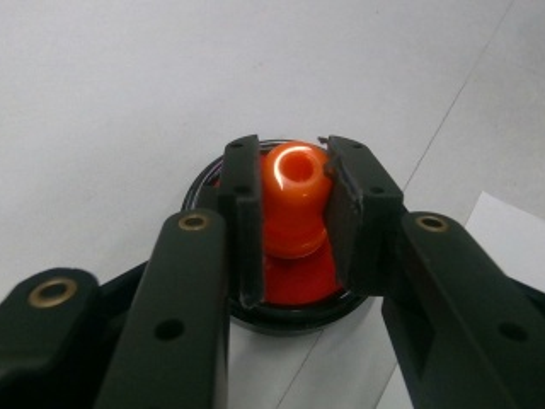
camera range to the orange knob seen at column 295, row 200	9.9 centimetres.
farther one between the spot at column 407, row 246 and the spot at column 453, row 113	The spot at column 453, row 113.
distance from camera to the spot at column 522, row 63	19.1 centimetres.
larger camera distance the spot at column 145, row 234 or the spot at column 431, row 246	The spot at column 145, row 234.
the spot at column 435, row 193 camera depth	14.6 centimetres.
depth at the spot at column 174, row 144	14.9 centimetres.
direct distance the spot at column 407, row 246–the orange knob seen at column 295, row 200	3.7 centimetres.
